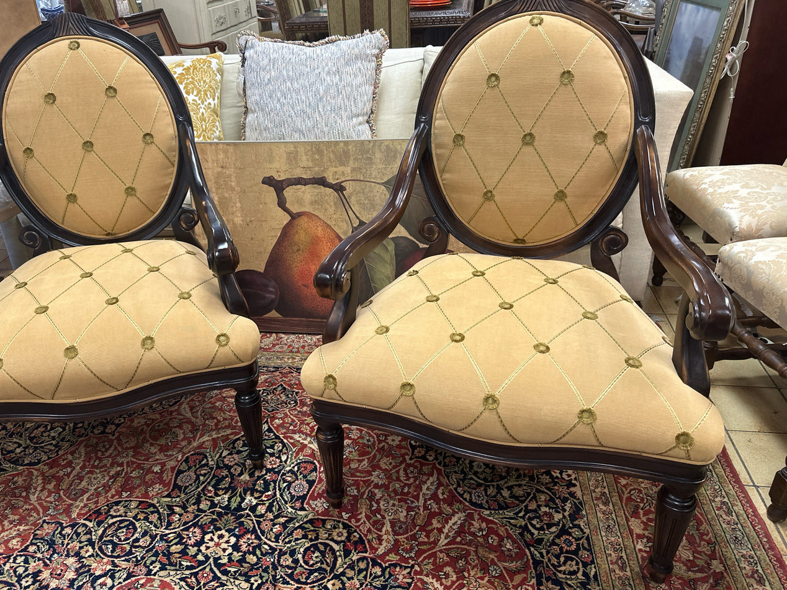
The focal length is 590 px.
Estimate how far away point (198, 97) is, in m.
2.105
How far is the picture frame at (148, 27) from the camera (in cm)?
282.2
